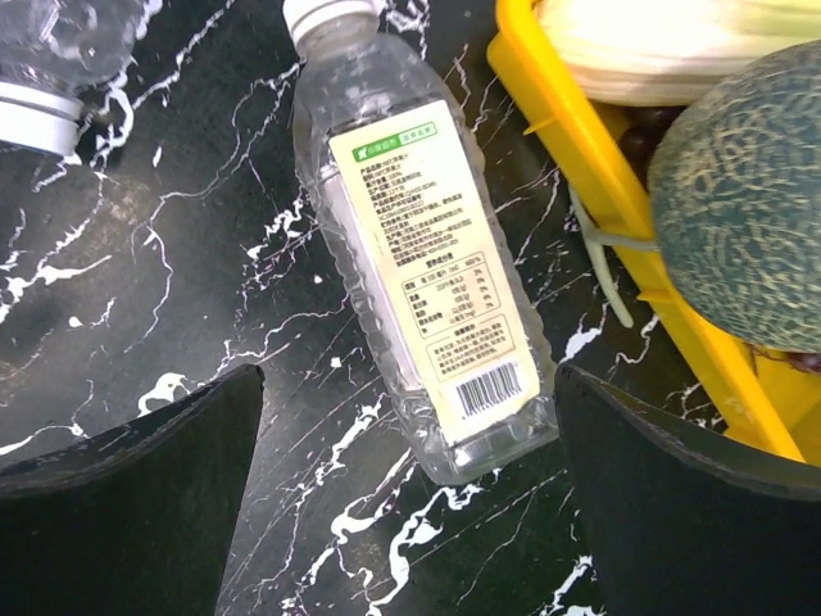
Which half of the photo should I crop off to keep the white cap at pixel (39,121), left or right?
Right
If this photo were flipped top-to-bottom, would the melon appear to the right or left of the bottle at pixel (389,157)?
Right
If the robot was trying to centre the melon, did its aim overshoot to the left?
Yes
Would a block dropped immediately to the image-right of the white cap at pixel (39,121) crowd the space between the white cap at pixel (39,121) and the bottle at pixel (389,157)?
Yes
